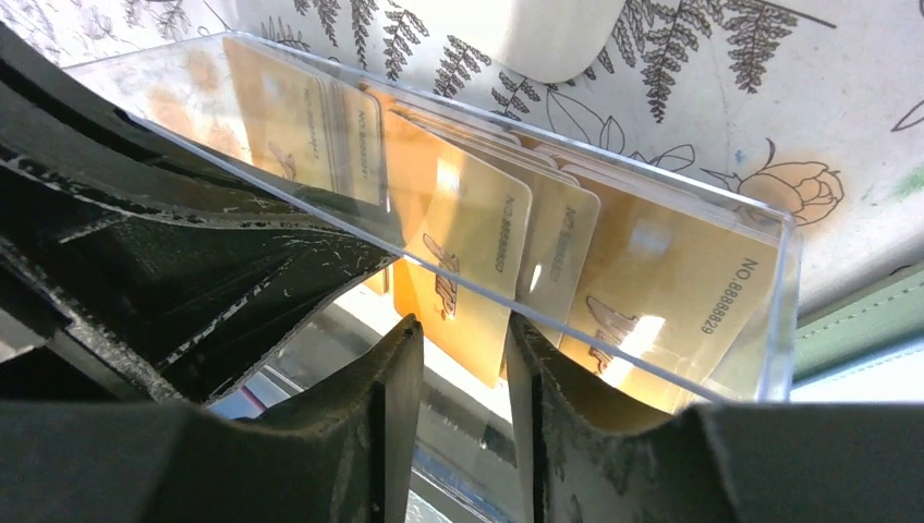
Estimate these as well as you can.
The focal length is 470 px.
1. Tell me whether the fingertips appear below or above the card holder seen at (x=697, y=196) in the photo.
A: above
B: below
B
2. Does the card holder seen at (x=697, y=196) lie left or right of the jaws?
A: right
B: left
A
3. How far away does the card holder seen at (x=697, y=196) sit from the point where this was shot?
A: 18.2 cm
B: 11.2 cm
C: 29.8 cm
B
